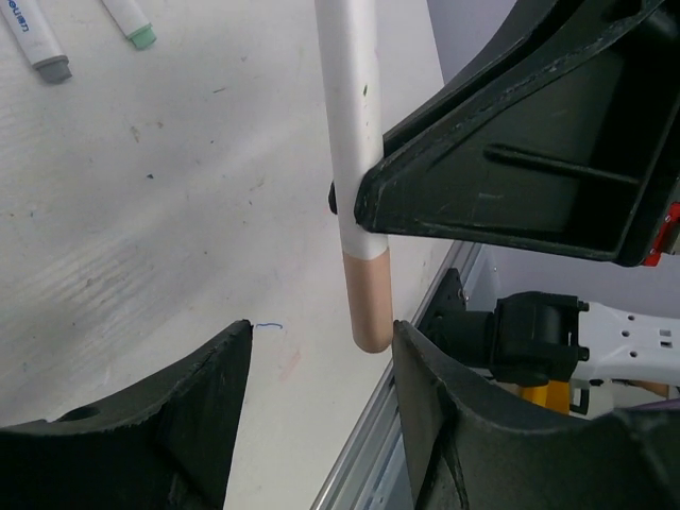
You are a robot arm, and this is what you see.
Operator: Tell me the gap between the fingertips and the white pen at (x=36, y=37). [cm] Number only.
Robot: 15.3
